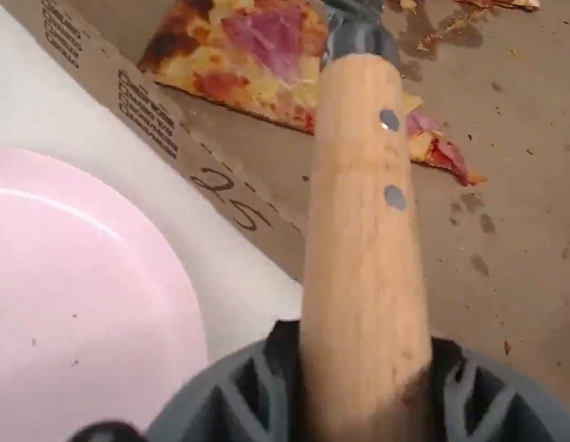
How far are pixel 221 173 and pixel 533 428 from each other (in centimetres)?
18.3

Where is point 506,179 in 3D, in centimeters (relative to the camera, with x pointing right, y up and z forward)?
(15.0, 2.8, 34.9)

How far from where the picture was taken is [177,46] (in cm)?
29.5

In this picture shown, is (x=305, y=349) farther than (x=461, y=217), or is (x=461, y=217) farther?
(x=461, y=217)

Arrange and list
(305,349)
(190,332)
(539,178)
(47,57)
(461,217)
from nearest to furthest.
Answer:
(305,349) → (190,332) → (47,57) → (461,217) → (539,178)

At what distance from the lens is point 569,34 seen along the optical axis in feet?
1.557

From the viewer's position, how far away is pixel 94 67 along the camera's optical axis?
259 mm

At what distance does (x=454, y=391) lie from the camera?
0.304 ft

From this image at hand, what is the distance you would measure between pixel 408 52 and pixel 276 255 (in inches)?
7.98

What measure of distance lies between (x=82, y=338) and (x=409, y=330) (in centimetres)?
16.1

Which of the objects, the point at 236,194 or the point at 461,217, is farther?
the point at 461,217

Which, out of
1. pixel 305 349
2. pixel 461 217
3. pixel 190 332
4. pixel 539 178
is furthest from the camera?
pixel 539 178

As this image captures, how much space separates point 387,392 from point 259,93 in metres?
0.228

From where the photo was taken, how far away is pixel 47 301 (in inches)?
8.98

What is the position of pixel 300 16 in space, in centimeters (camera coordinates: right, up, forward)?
(0.8, 13.1, 34.0)

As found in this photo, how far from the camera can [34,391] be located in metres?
0.211

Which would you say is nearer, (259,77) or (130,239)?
(130,239)

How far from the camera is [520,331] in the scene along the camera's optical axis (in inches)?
11.53

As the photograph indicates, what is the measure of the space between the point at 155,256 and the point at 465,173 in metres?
0.199

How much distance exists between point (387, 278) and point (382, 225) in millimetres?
14

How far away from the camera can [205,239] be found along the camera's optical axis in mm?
267

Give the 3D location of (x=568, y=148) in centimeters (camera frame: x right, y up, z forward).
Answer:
(21.8, 5.6, 38.7)

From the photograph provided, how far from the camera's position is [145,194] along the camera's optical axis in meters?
0.269
